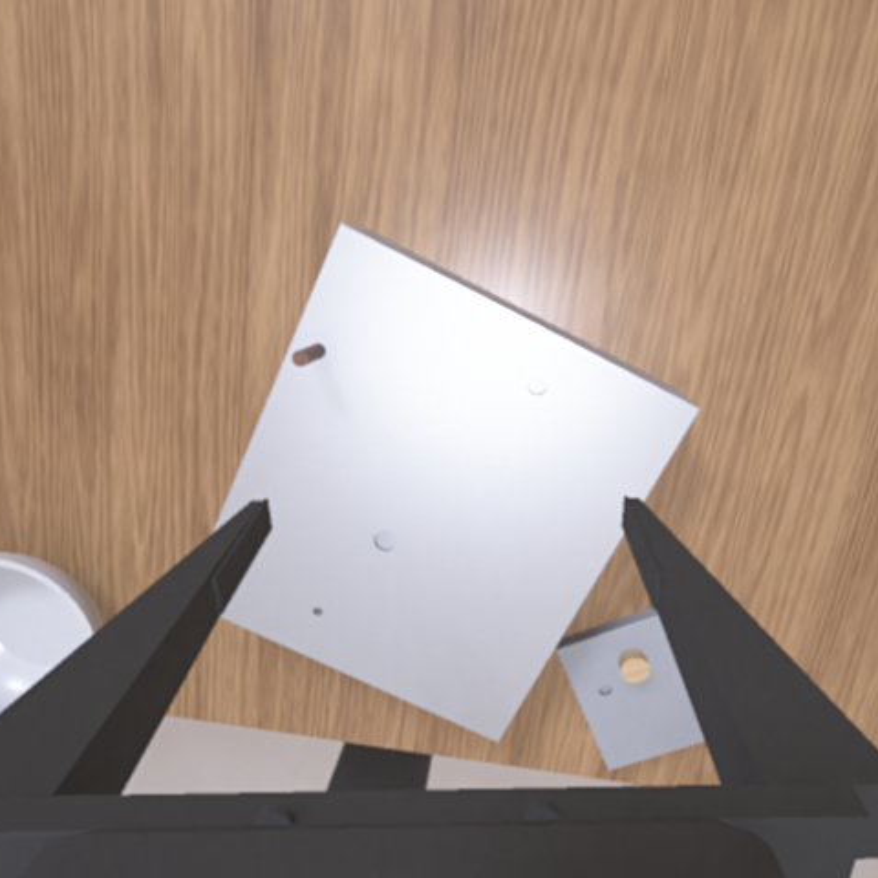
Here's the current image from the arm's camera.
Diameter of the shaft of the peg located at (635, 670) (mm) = 15 millimeters
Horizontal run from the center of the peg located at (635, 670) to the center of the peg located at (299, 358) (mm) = 224 millimeters
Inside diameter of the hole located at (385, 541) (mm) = 10 millimeters
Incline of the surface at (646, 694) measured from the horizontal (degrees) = 0 deg
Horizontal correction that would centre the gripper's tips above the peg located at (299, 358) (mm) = 72 millimeters
